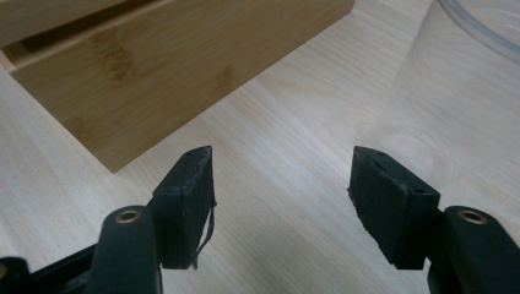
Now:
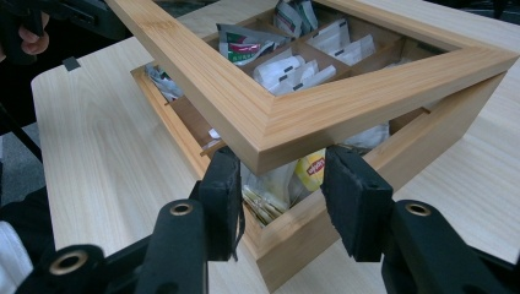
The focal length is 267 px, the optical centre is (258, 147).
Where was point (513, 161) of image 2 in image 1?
[394, 31]
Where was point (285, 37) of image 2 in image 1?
out of view
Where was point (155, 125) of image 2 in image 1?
out of view
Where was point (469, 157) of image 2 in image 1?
[355, 29]
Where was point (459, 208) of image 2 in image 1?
[340, 74]
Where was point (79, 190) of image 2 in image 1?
out of view
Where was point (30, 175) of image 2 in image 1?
out of view
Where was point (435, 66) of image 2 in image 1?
out of view
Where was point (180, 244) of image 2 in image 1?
on the gripper
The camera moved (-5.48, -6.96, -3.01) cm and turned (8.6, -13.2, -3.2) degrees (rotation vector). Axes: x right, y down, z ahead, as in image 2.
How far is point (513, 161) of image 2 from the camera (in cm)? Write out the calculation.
Match in image 1: (394, 31)
Lens distortion: small
Without the rotation = (394, 31) rotated by (-8.6, 13.2, 3.2) degrees = (479, 72)
Shift in y = 72 - 161 = -89 px
Pixels from centre = 72 - 147 = -75 px
Depth = (focal length * move down - pixels from centre * move ahead) / shift = (267 * (-6.96) - (-75) * (-3.01)) / (-89) = (-1858.32 - 225.75) / (-89) = -2084.07 / (-89) = 23.4 cm
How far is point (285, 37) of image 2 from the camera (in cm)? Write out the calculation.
Match in image 1: out of view, so can't triangulate
Depth ≈ 25.9 cm
